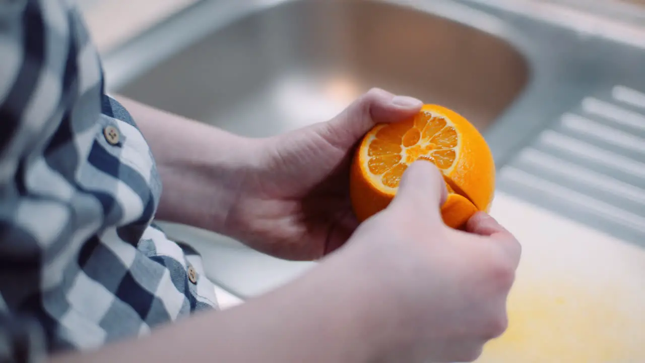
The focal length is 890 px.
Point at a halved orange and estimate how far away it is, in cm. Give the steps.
Location: (432, 147)
Endpoints: (352, 165), (494, 163)
Size in pixels = sqrt((494 - 352)^2 + (165 - 163)^2) = 142 px
Physical size ≈ 7.6 cm
Depth = focal length * physical size / size in pixels = 890 * 7.6 / 142 = 47.6 cm
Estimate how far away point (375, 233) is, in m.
0.40
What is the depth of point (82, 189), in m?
0.40
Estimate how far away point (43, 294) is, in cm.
38.8
